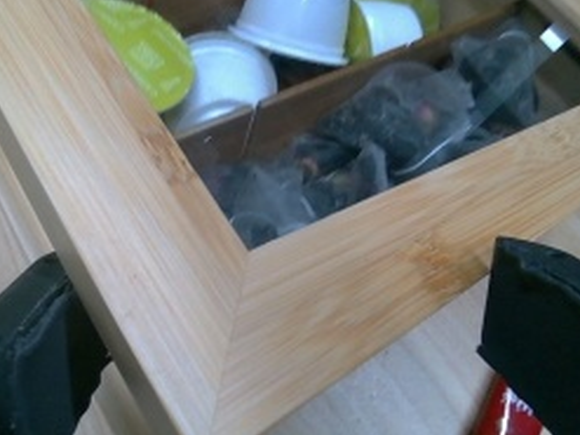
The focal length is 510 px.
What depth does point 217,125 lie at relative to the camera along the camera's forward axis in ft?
0.51

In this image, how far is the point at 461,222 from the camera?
0.12m

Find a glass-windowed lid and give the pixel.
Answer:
[224, 325]

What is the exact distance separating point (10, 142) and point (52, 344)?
1.45 inches

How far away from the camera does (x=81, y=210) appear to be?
3.18 inches

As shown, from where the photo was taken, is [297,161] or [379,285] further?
[297,161]

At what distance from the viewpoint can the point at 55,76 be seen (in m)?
0.09

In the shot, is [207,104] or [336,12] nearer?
[207,104]

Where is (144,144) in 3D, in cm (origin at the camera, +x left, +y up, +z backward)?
(2.7, 1.3, -9.2)

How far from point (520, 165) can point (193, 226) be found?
0.10 metres

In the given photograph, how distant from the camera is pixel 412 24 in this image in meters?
0.22

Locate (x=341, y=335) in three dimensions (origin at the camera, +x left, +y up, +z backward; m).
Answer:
(-0.009, -0.020, -0.087)

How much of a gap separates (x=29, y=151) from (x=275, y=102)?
95 millimetres

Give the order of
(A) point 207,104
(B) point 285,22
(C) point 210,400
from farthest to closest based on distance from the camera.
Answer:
1. (B) point 285,22
2. (A) point 207,104
3. (C) point 210,400

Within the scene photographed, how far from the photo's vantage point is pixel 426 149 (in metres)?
0.18

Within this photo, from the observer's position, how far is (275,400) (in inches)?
3.02

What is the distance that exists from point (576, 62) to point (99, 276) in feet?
0.71

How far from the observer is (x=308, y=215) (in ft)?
0.53
